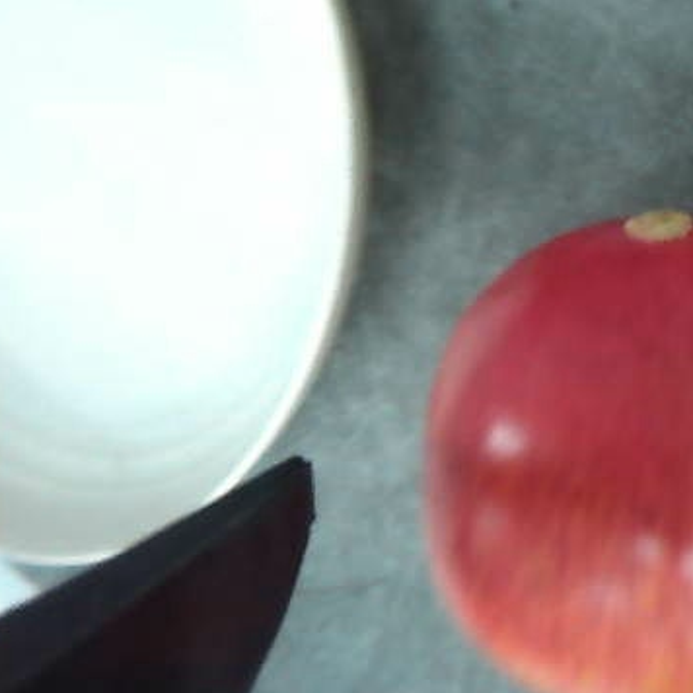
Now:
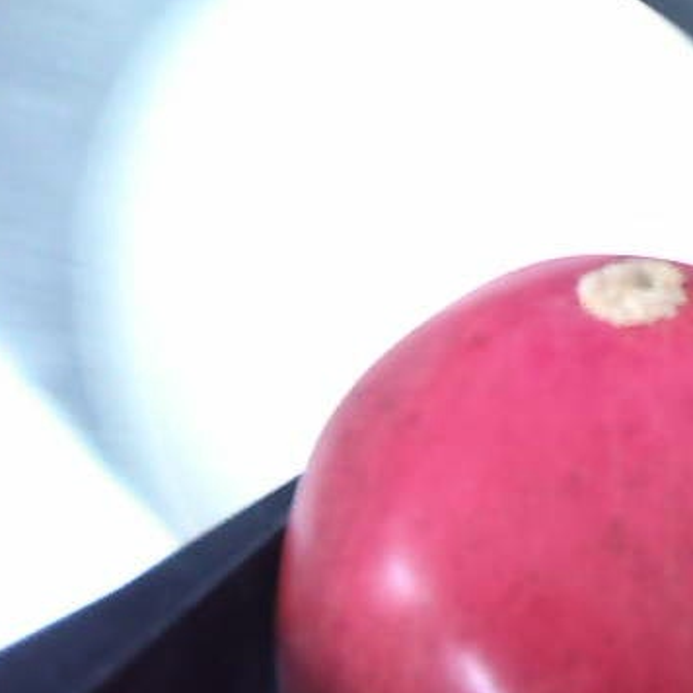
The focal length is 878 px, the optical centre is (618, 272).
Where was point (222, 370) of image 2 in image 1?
out of view
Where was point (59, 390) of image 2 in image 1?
out of view
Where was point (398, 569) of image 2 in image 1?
moved
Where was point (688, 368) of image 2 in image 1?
moved
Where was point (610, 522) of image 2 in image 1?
moved
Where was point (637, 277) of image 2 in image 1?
moved
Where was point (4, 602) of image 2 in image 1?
out of view
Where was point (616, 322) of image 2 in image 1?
moved
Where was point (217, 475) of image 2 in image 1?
out of view
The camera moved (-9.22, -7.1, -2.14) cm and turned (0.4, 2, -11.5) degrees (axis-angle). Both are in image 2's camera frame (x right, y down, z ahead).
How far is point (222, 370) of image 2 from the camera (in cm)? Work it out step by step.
Same point in image 1: out of view, so can't triangulate
Depth ≈ 25.6 cm
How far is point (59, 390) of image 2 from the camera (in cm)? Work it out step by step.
Same point in image 1: out of view, so can't triangulate
Depth ≈ 28.8 cm
